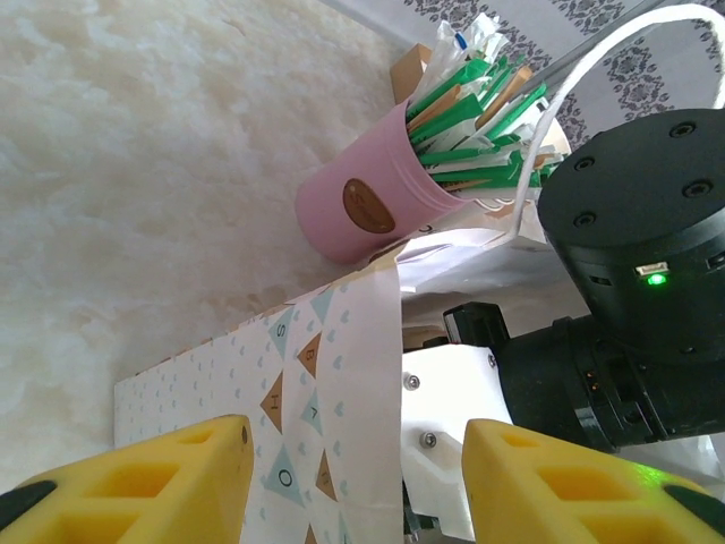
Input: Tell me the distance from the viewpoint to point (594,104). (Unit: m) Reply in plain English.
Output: From the lens, point (594,104) is about 0.830 metres away.
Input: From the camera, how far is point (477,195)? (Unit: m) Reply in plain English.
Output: The range from the camera to point (477,195) is 0.352 metres.
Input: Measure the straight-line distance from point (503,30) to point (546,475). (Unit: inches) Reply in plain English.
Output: The direct distance between point (503,30) and point (546,475) works out to 34.0 inches.
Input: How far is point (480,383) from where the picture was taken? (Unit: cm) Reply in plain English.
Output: Point (480,383) lies at roughly 17.9 centimetres from the camera.
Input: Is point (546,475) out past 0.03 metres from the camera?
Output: yes
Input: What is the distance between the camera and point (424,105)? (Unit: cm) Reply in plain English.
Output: The depth of point (424,105) is 33.1 centimetres.
